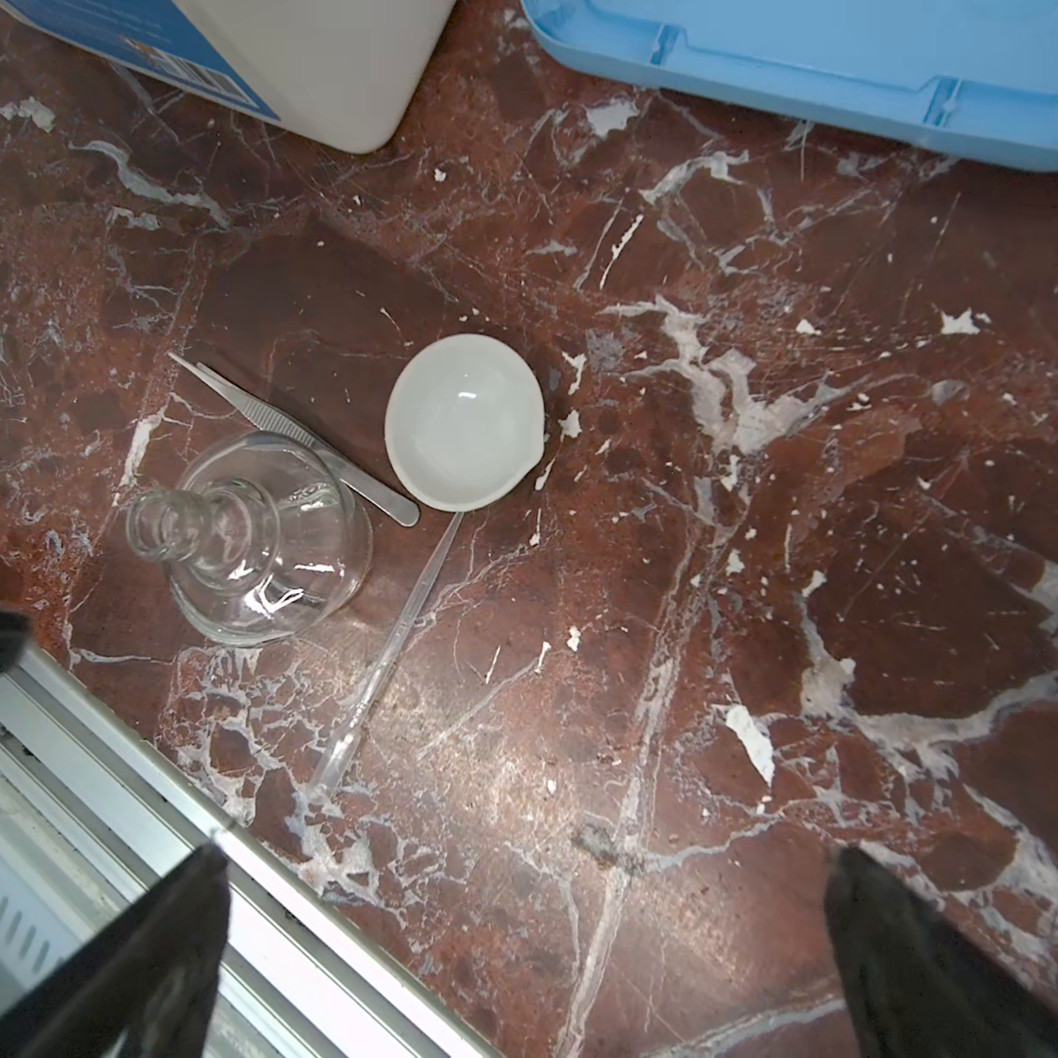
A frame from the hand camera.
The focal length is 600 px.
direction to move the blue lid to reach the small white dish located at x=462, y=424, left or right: left
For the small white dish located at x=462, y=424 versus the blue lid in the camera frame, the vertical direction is down.
